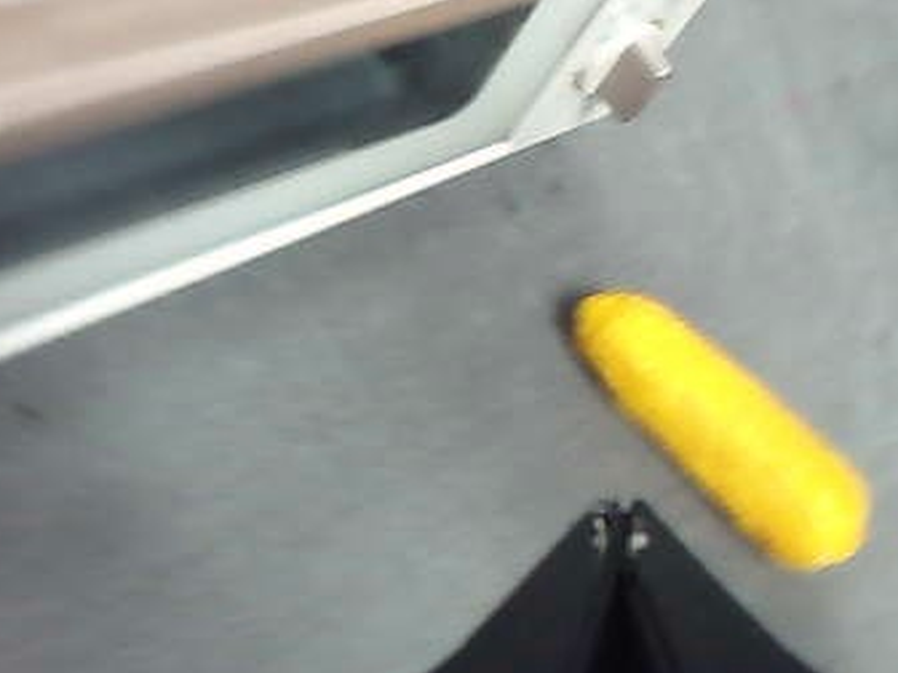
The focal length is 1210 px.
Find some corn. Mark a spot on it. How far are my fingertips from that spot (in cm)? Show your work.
Where the fingertips would meet: at (628, 589), depth ~ 12.3 cm
Corn: at (717, 431), depth ~ 44.2 cm
Forward = object depth - fingertip depth = 44.2 - 12.3 = 31.9 cm
Right of the fingertips ~ 3.5 cm
Down from the fingertips ~ 1.9 cm
Distance = sqrt(forward**2 + right**2 + down**2) = sqrt(31.9**2 + 3.5**2 + 1.9**2) = 32.1 cm
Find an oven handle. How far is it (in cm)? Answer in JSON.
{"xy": [225, 20], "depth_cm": 22.0}
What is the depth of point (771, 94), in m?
0.587
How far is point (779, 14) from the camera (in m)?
0.620
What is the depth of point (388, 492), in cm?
40.3
